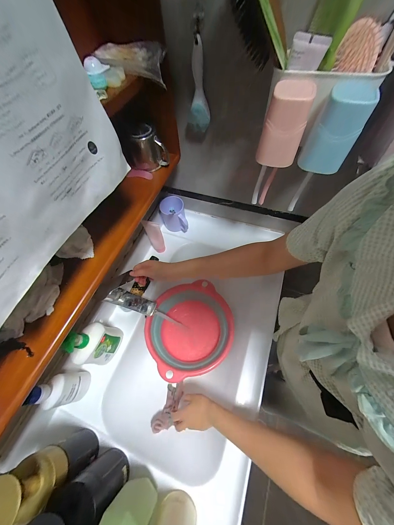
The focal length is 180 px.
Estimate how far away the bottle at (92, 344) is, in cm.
45.2
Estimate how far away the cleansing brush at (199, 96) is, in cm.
37.0
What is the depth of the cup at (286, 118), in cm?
29.1
